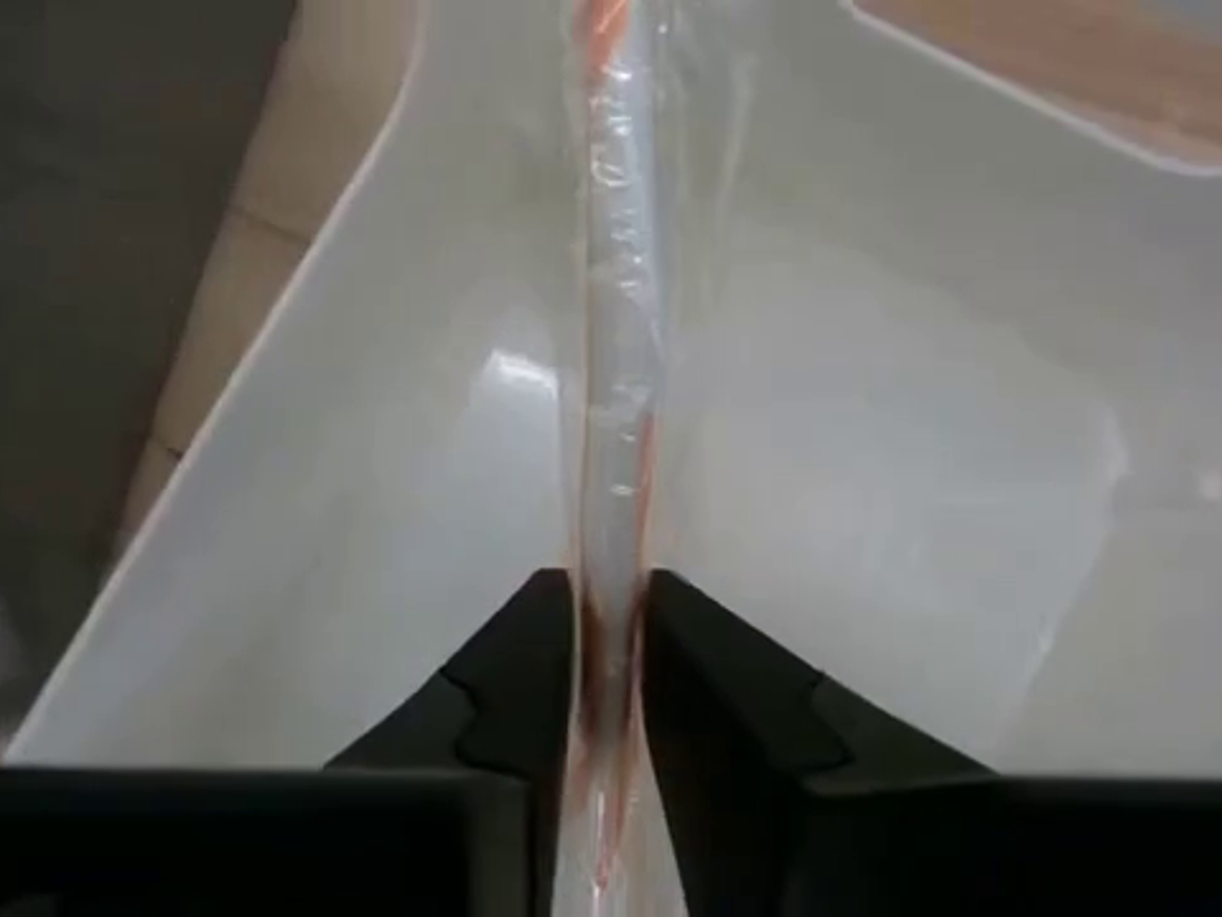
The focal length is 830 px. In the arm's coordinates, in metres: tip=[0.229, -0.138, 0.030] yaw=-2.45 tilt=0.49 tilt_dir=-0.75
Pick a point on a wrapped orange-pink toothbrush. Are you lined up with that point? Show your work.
Wrapped orange-pink toothbrush: at (617, 306)
Where the gripper would land: (608, 602)
Error right in the picture ≈ 0.003 m
Error up in the picture ≈ 0.052 m
Picture right, in the arm's axes = (cos(yaw), sin(yaw)) = (cos(-2.45), sin(-2.45)) = (-0.770, -0.638)
Picture up, in the arm's axes = (-sin(yaw), cos(yaw)) = (0.638, -0.770)
Move = error right * picture right + error up * picture up = 0.003 * (-0.770, -0.638) + 0.052 * (0.638, -0.770) = (0.031, -0.042) m
New position = tip + move = (0.229, -0.138) + (0.031, -0.042) = (0.260, -0.180) m
Length of the move = sqrt(0.031^2 + (-0.042)^2) = 0.052 m
Lined up (within 0.02 m)? 0.052 >= 0.02, so no
